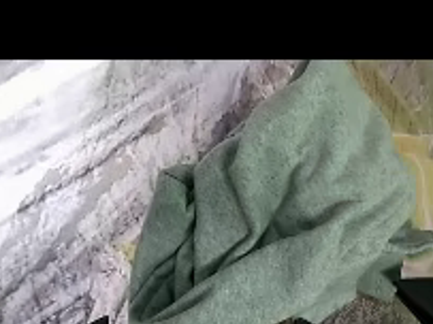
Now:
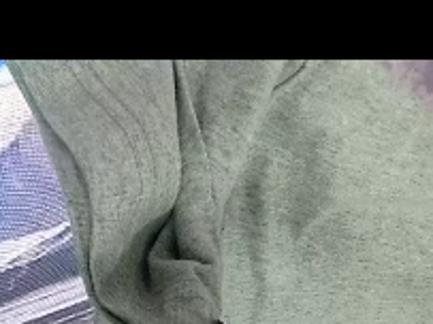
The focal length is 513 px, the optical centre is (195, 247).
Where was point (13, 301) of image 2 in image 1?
out of view
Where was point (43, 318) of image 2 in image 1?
out of view
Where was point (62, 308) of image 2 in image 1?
out of view
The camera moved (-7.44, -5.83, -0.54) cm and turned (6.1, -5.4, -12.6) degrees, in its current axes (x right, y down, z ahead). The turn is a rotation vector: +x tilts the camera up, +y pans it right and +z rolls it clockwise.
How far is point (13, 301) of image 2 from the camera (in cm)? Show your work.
Match in image 1: out of view, so can't triangulate
Depth by eye ≈ 27.8 cm
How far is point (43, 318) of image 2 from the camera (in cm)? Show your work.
Match in image 1: out of view, so can't triangulate
Depth by eye ≈ 28.8 cm
